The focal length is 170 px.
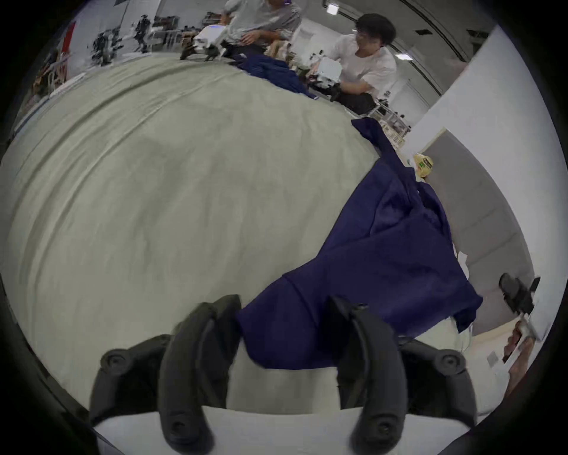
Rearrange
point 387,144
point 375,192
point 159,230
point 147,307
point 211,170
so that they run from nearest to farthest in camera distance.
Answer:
point 147,307
point 159,230
point 211,170
point 375,192
point 387,144

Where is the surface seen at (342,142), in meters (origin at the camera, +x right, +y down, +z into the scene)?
(0.128, -0.190, 0.328)

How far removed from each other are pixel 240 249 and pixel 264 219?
0.036 m

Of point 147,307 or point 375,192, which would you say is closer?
point 147,307

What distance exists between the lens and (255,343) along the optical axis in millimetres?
92

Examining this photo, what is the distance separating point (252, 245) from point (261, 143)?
142 mm

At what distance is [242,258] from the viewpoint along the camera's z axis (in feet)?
0.400

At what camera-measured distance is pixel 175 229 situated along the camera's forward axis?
0.109 metres

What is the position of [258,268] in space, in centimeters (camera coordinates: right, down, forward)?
(-1.9, 3.0, 12.4)

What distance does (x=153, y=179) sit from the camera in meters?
0.117

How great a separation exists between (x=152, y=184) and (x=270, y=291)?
13.5cm

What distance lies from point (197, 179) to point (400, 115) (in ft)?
32.584

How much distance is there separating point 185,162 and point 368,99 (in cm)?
123.2

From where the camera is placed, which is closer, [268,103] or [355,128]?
[268,103]

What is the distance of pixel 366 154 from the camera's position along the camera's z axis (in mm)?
365

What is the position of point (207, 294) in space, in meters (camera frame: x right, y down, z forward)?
(-0.051, 0.045, 0.100)

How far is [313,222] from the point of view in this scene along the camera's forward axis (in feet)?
0.552

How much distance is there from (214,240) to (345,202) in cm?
16.8

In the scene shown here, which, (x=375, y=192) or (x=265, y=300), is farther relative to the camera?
(x=375, y=192)

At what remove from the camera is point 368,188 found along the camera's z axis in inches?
9.87

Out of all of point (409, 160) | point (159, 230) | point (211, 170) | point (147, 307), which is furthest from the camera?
point (409, 160)

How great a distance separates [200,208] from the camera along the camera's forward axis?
4.93 inches

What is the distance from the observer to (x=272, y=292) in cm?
11.6
